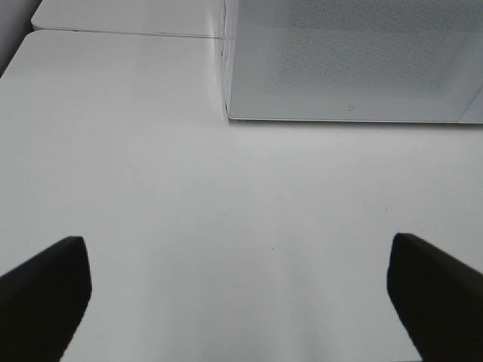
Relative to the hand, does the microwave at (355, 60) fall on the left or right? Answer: Right.
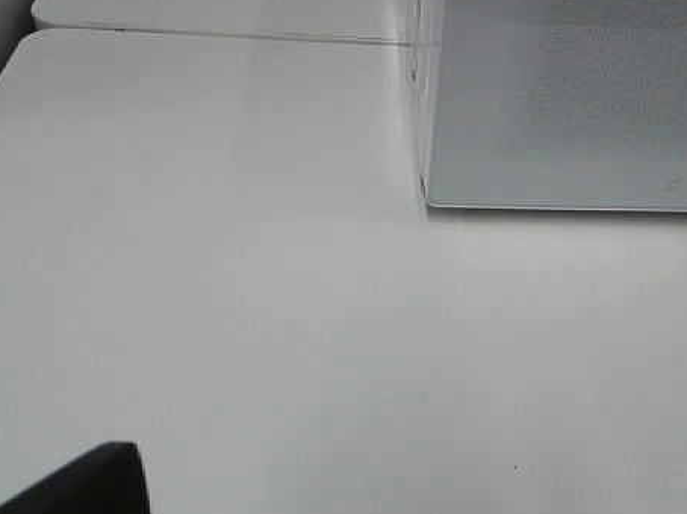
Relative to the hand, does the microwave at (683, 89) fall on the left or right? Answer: Right.
